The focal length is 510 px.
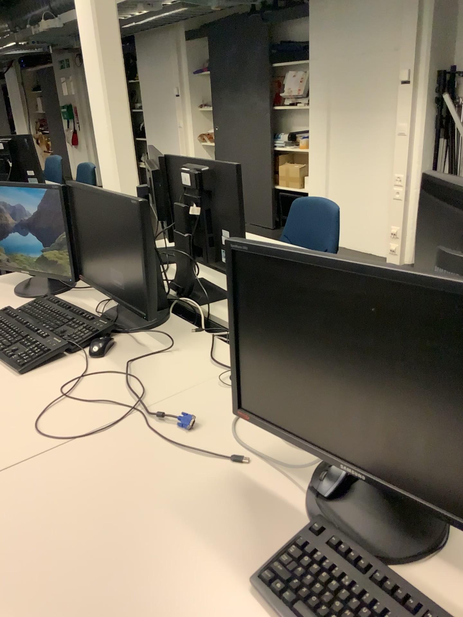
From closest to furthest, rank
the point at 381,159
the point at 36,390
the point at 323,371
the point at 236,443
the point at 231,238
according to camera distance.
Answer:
the point at 323,371 < the point at 231,238 < the point at 236,443 < the point at 36,390 < the point at 381,159

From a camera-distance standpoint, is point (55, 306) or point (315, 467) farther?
point (55, 306)

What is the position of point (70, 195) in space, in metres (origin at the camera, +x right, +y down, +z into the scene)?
(-0.58, -0.38, 1.84)

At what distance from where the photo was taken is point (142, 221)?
1.47 meters

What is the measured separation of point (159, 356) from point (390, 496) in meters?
0.80

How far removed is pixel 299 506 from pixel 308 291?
41 cm

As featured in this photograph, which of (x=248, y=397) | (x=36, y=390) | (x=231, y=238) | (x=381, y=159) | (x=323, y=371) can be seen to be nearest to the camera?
(x=323, y=371)

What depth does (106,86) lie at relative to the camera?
337cm

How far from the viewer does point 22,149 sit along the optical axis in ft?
12.4

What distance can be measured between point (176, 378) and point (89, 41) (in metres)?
2.88

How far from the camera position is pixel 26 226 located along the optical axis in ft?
6.63

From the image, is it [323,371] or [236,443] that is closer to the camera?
[323,371]

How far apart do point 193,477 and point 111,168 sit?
2769 mm

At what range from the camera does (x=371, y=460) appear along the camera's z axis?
811mm

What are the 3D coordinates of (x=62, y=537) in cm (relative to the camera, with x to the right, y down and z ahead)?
(-30, 42, 91)

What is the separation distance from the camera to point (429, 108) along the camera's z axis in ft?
12.9

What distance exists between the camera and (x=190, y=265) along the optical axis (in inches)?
85.0

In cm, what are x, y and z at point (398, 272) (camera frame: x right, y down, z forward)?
(23, -4, 70)

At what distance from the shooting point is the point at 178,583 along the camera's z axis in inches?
31.8

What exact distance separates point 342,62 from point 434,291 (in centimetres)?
426

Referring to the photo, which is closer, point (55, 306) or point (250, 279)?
point (250, 279)

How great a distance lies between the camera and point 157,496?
99 centimetres

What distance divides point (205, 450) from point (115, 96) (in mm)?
2923
